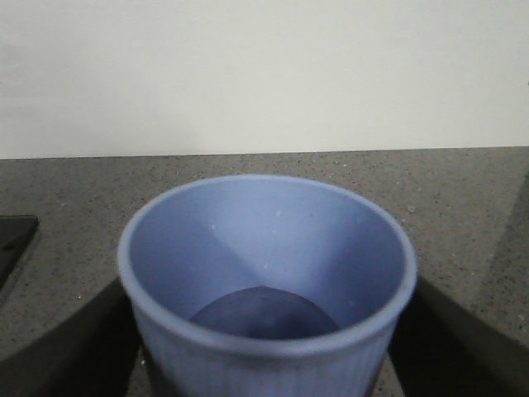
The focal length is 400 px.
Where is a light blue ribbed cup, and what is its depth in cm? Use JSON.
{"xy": [264, 248], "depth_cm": 12.9}
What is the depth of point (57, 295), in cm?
24.0
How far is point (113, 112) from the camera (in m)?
0.362
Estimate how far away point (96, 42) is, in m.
0.330
